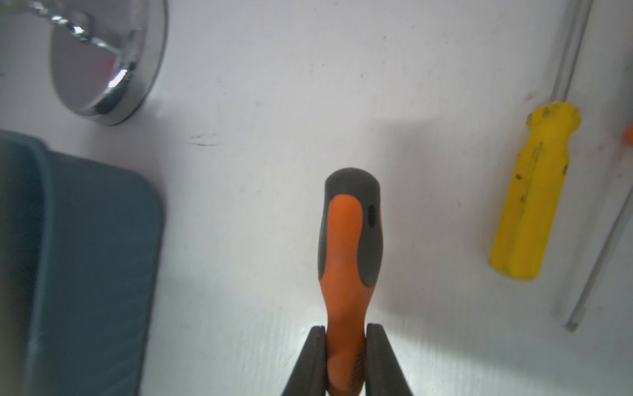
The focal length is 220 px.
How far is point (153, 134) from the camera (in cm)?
20.0
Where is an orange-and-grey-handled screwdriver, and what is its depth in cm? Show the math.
Position in the image: (350, 240)
Opposite edges: (319, 280), (375, 284)
Apparent span = √((375 − 319)² + (284 − 280)²) = 56 px
Physical span ≈ 1.9 cm
Depth = focal length × physical span ÷ apparent span = 220 × 1.9 ÷ 56 = 7.5 cm
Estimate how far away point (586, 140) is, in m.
0.096
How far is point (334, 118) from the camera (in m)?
0.137
